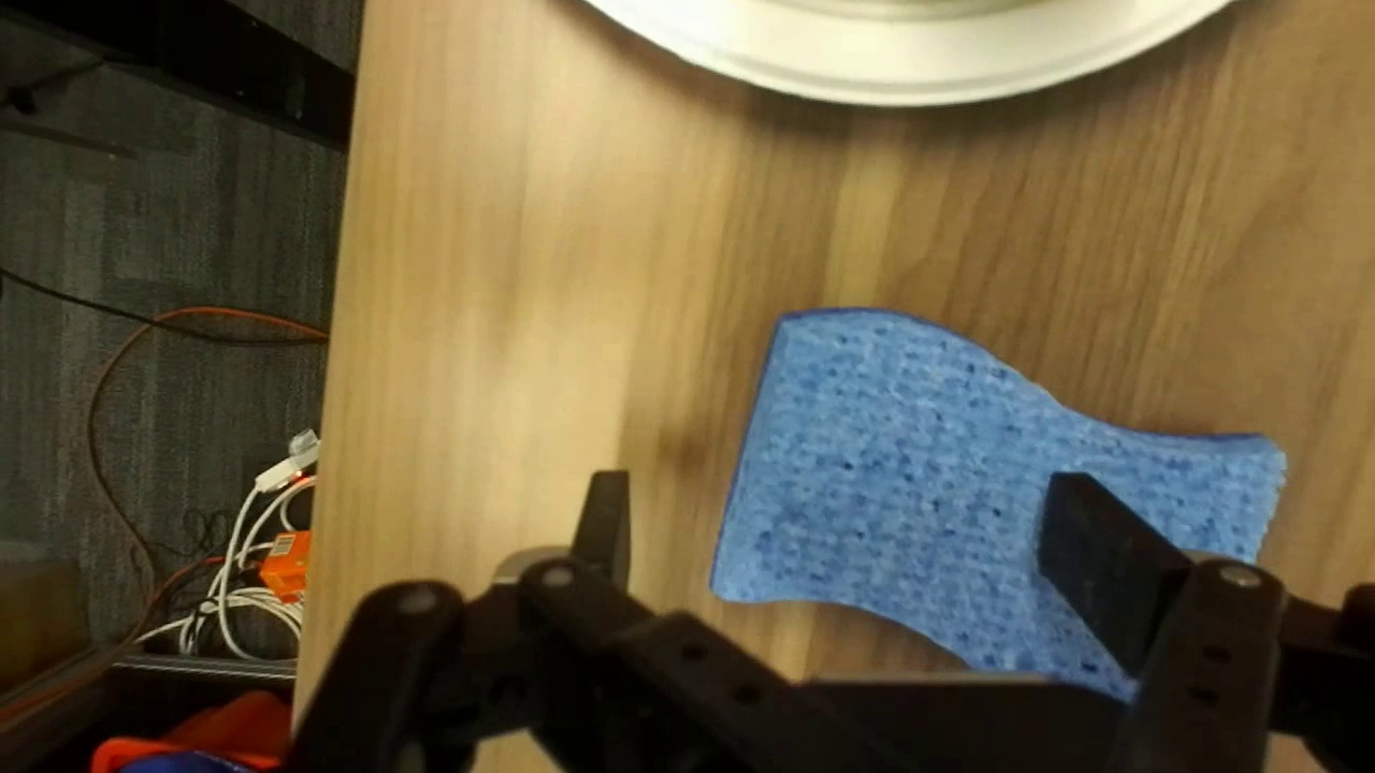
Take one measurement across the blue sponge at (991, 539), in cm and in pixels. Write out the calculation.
Actual span ≈ 6.3 cm
Endpoints: (960, 655), (1034, 385)
Apparent span = √((1034 - 960)² + (655 - 385)²) = 280 px
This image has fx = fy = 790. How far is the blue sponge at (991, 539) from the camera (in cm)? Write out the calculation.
Distance from the camera = focal length · actual span / apparent span = 790 · 6.3 / 280 = 17.8 cm
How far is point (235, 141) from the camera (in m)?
1.261
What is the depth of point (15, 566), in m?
1.349
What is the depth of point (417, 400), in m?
0.195
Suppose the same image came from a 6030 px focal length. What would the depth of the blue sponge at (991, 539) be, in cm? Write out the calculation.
Distance from the camera = focal length · actual span / apparent span = 6030 · 6.3 / 280 = 135.7 cm
